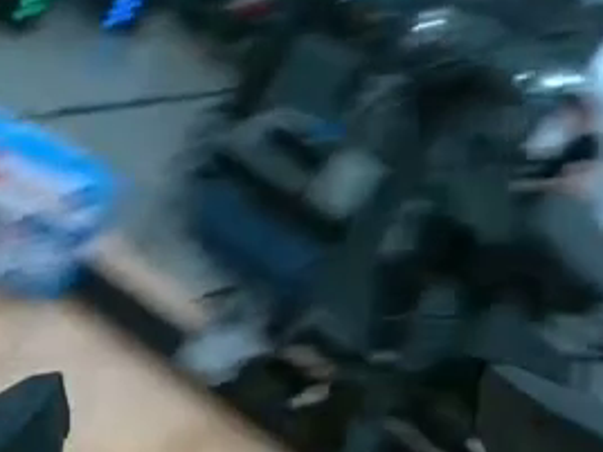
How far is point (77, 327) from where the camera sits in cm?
66.5

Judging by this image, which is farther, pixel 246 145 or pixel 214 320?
pixel 246 145

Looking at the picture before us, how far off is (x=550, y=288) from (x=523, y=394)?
1.057ft

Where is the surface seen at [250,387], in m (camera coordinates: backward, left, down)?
(-0.711, 0.051, 0.160)

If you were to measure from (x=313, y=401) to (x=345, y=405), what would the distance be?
0.033m

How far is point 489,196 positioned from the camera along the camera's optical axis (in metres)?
0.524

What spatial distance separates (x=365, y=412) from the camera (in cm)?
36.9

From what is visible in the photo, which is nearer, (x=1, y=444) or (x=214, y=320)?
(x=1, y=444)

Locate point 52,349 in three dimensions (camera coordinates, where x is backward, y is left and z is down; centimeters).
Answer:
(-61.0, 21.7, 10.8)

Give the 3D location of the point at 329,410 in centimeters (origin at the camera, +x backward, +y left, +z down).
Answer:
(-39.3, -1.4, 10.0)

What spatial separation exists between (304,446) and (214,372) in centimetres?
11.4

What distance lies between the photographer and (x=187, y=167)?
1157mm

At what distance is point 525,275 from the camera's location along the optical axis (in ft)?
1.349

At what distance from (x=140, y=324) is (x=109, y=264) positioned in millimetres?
117

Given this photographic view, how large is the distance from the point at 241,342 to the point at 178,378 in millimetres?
108

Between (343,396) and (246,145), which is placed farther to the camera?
(246,145)

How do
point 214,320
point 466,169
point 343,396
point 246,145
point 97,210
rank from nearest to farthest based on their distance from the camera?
point 343,396 → point 466,169 → point 97,210 → point 214,320 → point 246,145

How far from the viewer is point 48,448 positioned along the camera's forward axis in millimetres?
90

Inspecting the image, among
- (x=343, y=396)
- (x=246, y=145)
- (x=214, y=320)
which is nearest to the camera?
(x=343, y=396)

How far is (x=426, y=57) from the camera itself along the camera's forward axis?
0.682 metres

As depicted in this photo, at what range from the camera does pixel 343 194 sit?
1116mm

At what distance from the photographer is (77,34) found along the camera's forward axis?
17.309 feet

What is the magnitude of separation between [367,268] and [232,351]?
18.1cm
